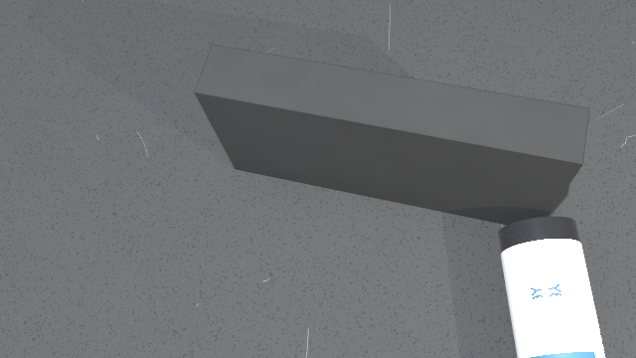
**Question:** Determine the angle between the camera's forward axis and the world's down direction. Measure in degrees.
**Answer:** 23°

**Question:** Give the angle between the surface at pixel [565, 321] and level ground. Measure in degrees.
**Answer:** 1°

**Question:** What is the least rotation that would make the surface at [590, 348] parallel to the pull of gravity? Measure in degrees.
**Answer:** 60°

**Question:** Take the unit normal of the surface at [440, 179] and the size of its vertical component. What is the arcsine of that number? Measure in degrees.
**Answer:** 0°

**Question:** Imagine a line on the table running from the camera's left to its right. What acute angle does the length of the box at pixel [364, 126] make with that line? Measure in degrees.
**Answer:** 14°

